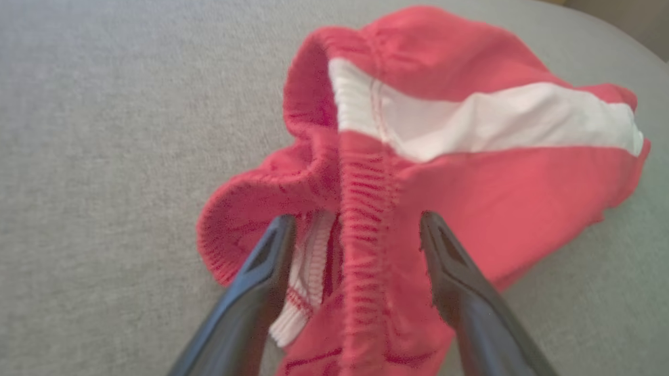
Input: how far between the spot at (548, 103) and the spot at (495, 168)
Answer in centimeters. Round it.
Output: Best guess: 5 cm.
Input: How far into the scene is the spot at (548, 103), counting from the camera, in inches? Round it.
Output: I'd estimate 6 in.
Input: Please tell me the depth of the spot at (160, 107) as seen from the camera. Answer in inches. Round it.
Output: The camera is 7 in from the spot at (160, 107).
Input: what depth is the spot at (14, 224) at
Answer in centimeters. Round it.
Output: About 12 cm from the camera.
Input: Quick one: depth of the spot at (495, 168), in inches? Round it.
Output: The camera is 6 in from the spot at (495, 168).
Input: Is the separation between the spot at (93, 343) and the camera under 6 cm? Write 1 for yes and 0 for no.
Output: 0
